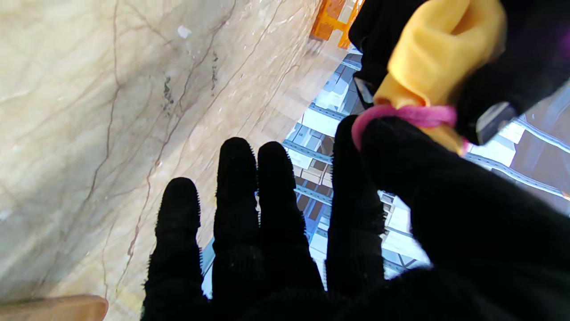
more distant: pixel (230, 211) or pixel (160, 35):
pixel (160, 35)
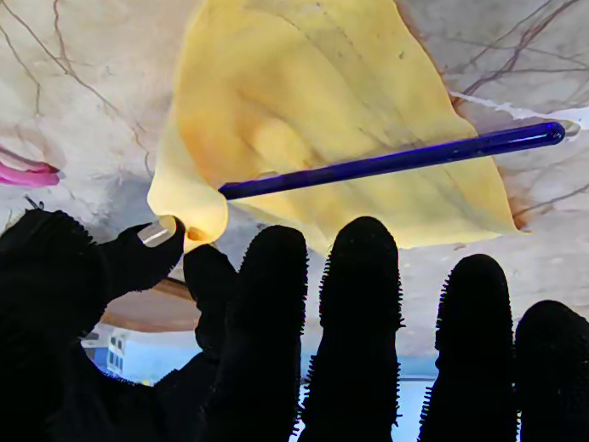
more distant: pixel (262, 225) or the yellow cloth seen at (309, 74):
pixel (262, 225)
